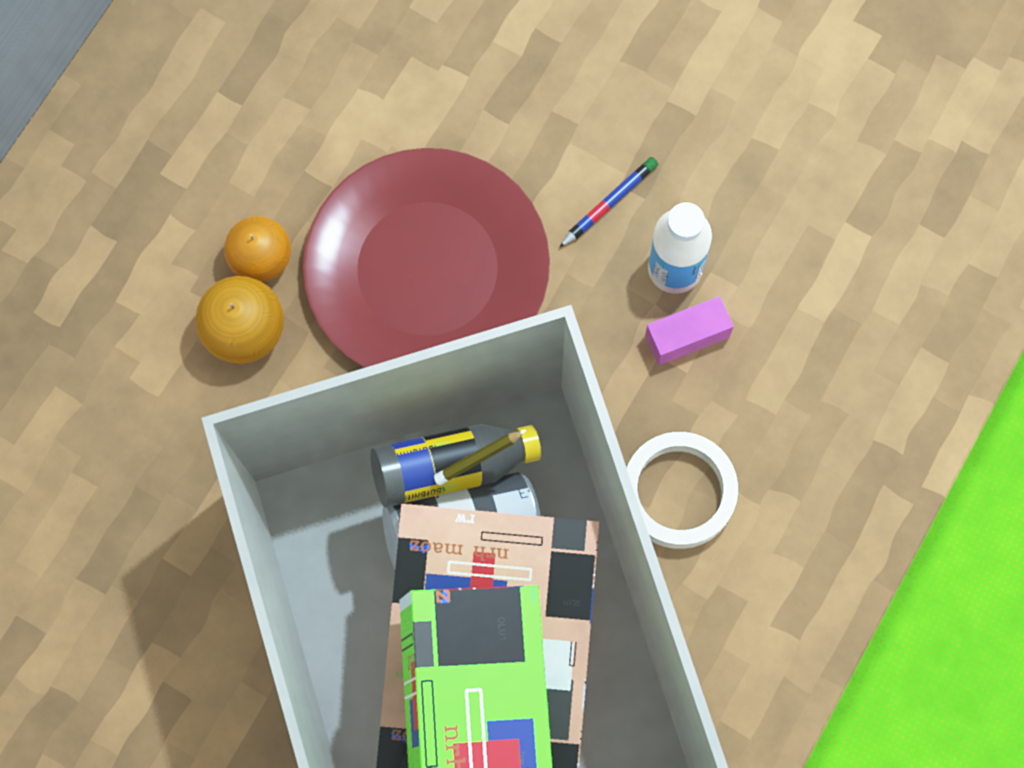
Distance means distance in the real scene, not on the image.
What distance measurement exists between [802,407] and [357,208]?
444 millimetres

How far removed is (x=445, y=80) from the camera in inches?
66.97

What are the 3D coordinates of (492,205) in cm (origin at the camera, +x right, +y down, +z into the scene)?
(-1.8, -16.4, 165.7)

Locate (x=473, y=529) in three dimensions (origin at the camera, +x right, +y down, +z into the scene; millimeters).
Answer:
(-31, 116, 1432)

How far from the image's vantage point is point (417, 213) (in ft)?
5.456

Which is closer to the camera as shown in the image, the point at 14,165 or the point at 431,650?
the point at 431,650

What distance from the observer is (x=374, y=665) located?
155.8 centimetres

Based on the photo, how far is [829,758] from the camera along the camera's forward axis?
216.7cm

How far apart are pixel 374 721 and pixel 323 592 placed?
12.1cm

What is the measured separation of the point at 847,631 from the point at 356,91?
26.42 inches

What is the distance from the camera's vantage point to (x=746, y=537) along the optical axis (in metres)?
1.585

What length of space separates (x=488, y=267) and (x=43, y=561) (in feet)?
1.559

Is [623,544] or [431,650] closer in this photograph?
[431,650]

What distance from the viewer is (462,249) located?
1653 millimetres

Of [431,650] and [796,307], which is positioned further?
[796,307]

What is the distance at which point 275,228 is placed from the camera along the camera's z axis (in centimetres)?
161.6

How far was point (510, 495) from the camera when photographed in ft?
4.895
